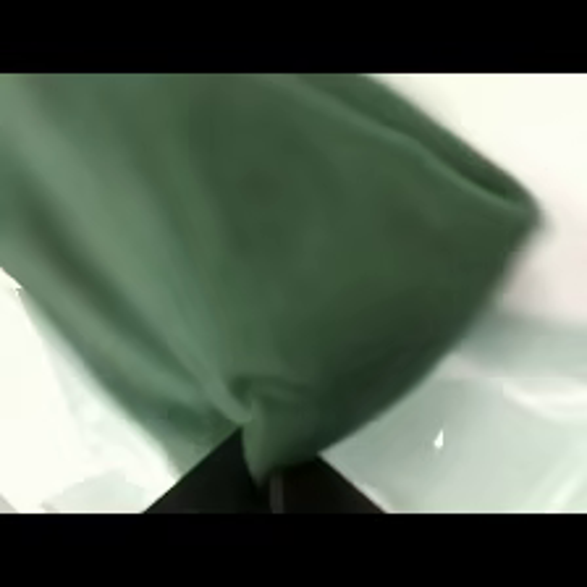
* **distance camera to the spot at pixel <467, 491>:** 18 cm
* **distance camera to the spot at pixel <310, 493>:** 14 cm
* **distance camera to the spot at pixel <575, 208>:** 13 cm
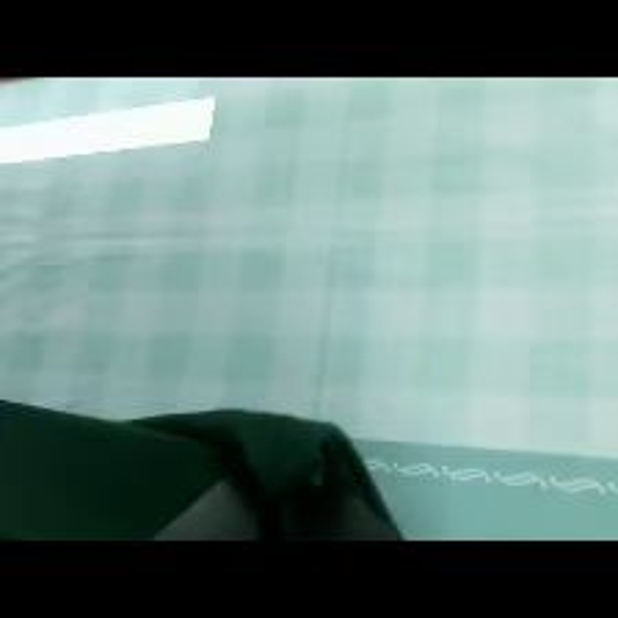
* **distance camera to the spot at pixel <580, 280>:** 46 cm
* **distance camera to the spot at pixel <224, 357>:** 54 cm
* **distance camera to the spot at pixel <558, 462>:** 43 cm
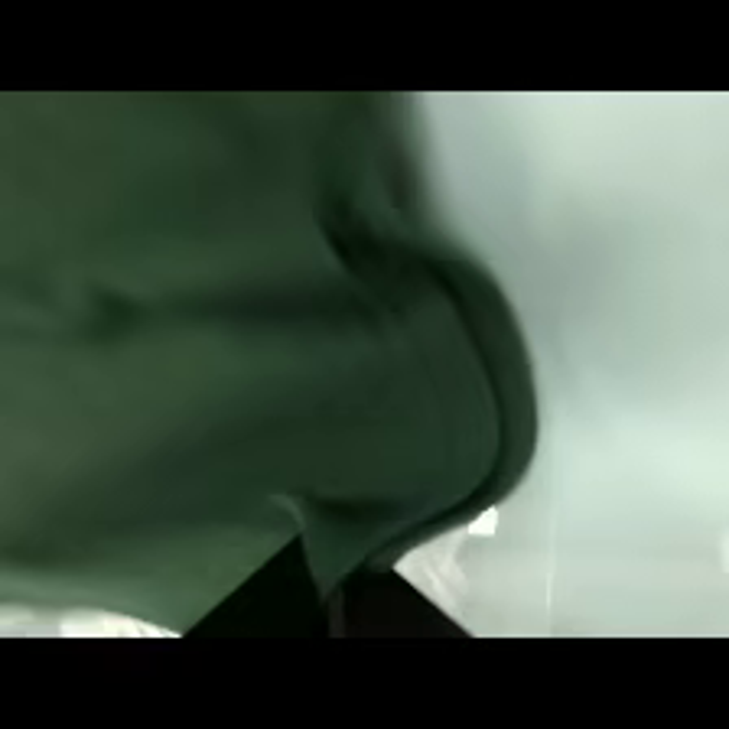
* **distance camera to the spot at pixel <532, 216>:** 15 cm
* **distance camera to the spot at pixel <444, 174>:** 16 cm
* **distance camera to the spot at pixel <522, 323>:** 17 cm
